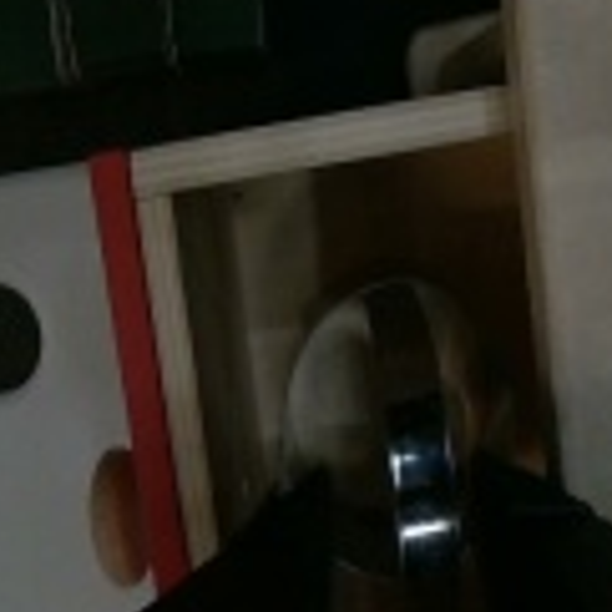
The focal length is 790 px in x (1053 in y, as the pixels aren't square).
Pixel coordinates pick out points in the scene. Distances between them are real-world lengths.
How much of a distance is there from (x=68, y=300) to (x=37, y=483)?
1.56 inches

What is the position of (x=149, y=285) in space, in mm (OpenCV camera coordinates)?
(-24, -2, 126)

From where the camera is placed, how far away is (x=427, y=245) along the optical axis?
0.713 ft

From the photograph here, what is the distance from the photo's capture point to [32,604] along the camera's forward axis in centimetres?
22.6

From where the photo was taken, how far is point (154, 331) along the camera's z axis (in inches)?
4.98

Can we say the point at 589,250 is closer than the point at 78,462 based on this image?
Yes

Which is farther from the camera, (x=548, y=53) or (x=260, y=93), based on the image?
(x=260, y=93)

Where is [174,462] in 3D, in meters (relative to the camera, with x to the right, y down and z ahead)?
(-0.021, 0.019, 0.127)

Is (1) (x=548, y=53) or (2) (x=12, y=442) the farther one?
(2) (x=12, y=442)

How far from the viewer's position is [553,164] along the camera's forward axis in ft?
0.399

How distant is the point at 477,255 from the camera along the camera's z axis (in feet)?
0.712

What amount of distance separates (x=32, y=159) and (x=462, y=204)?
116 millimetres

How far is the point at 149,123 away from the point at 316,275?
5.4 centimetres

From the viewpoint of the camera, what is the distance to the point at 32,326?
222 millimetres

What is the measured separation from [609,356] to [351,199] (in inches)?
4.11

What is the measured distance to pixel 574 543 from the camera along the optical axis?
99 mm

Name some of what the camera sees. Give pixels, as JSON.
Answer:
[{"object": "cutter", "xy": [402, 391]}]

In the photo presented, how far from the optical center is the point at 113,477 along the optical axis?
183 millimetres
